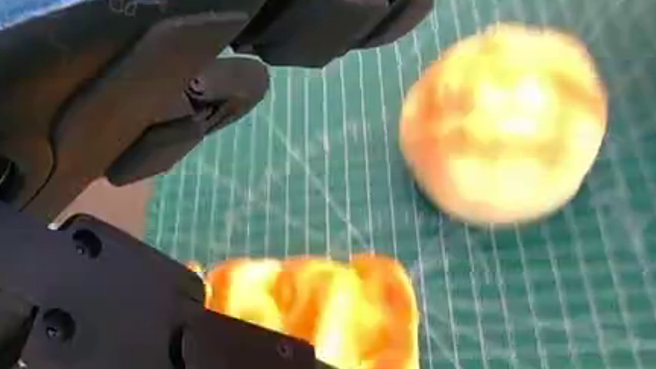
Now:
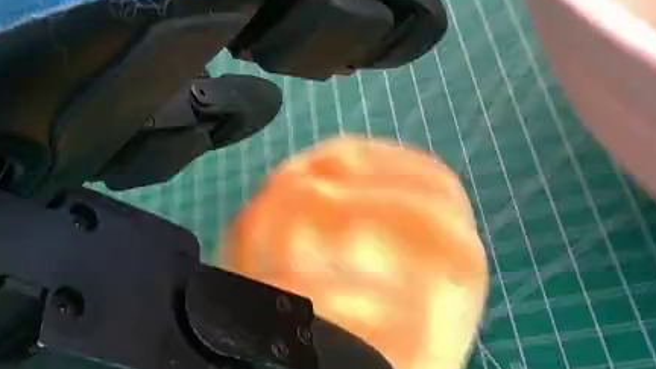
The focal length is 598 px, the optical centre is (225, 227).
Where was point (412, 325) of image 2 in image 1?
[558, 143]
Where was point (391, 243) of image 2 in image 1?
[547, 91]
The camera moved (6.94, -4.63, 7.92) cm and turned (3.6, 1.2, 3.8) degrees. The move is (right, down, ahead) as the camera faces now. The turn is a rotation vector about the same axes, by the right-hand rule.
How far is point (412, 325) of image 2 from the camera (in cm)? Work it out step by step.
Same point in image 1: (558, 143)
Lens distortion: small
Corrected for the turn = (558, 143) rotated by (-3.6, -1.2, -3.8) degrees = (534, 161)
Parallax in y = 161 - 325 = -164 px
Pixels from centre = 161 - 227 = -66 px
Depth = (focal length × move down - pixels from centre × move ahead) / parallax = (598 × (-4.63) - (-66) × 7.92) / (-164) = (-2768.74 - (-522.72)) / (-164) = -2246.02 / (-164) = 13.7 cm
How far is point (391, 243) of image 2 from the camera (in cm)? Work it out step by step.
Same point in image 1: (547, 91)
Lens distortion: small
Corrected for the turn = (547, 91) rotated by (-3.6, -1.2, -3.8) degrees = (519, 111)
Parallax in y = 111 - 243 = -132 px
Pixels from centre = 111 - 227 = -116 px
Depth = (focal length × move down - pixels from centre × move ahead) / parallax = (598 × (-4.63) - (-116) × 7.92) / (-132) = (-2768.74 - (-918.72)) / (-132) = -1850.02 / (-132) = 14.0 cm
